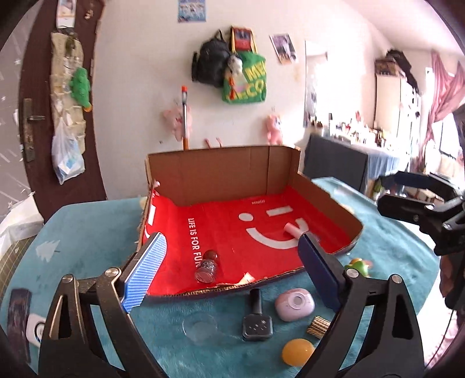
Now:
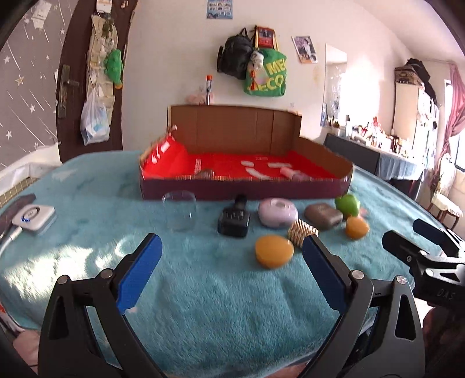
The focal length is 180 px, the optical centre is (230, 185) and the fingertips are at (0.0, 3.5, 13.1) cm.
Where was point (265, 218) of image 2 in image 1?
[284, 316]
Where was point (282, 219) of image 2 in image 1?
[301, 315]
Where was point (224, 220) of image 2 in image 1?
[250, 336]
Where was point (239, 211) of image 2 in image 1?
[260, 321]
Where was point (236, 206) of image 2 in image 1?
[254, 310]
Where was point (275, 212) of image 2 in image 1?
[295, 311]
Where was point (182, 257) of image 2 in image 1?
[220, 374]
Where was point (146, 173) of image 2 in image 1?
[153, 291]
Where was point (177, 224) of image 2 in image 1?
[199, 334]
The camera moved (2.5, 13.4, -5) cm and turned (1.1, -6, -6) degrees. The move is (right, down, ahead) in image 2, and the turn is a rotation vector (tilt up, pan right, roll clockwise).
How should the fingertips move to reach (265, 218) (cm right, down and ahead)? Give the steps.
Same point in image 1: (284, 316)
Lens distortion: too large to triangulate
Depth ≈ 21.0 cm
Right of the camera = (x - centre x) * depth / focal length = (265 - 230) * 21.0 / 180 = 4.1 cm
Down from the camera = (y - centre y) * depth / focal length = (218 - 185) * 21.0 / 180 = 3.9 cm
From the fingertips = (right, down, depth) - fingertips = (4.1, 3.9, 21.0) - (0.0, 3.5, 13.1) = (4.1, 0.4, 7.9) cm
Is that point where the fingertips would close? no
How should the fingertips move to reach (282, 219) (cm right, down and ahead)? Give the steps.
Same point in image 1: (301, 315)
Lens distortion: too large to triangulate
Depth ≈ 20.5 cm
Right of the camera ≈ 6.1 cm
Down from the camera ≈ 4.0 cm
From the fingertips = (right, down, depth) - fingertips = (6.1, 4.0, 20.5) - (0.0, 3.5, 13.1) = (6.1, 0.5, 7.4) cm
Is that point where the fingertips would close? no
